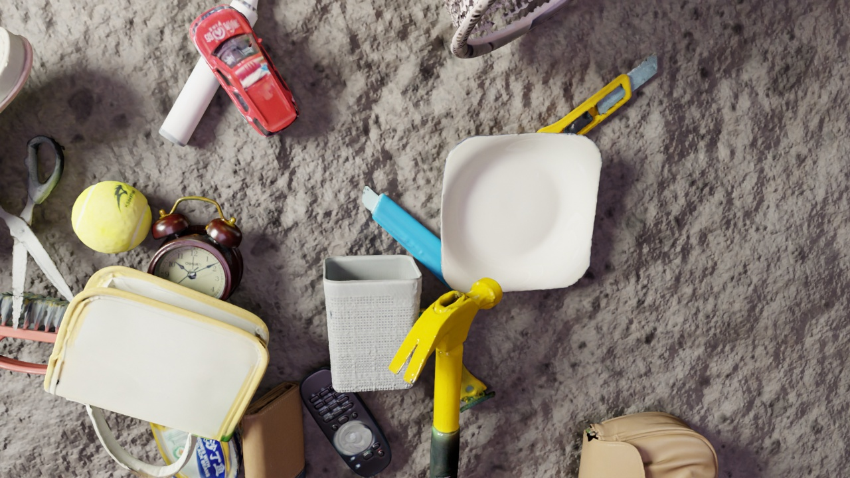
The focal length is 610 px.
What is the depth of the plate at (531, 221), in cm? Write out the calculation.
Edge pixels: (441, 212), (595, 212)
Physical span across the view ≈ 15.6 cm
Apparent span = 595 - 441 = 154 px
Distance = focal length * physical span / apparent span = 610 * 15.6 / 154 = 61.8 cm
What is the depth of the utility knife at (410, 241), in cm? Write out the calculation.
Edge pixels: (366, 186), (446, 285)
Physical span across the view ≈ 13.1 cm
Apparent span = sqrt((446 - 366)^2 + (285 - 186)^2) = 127 px
Distance = focal length * physical span / apparent span = 610 * 13.1 / 127 = 62.9 cm
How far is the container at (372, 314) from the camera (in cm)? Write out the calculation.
Edge pixels: (372, 254), (372, 391)
Physical span across the view ≈ 13.3 cm
Apparent span = 391 - 254 = 137 px
Distance = focal length * physical span / apparent span = 610 * 13.3 / 137 = 59.2 cm
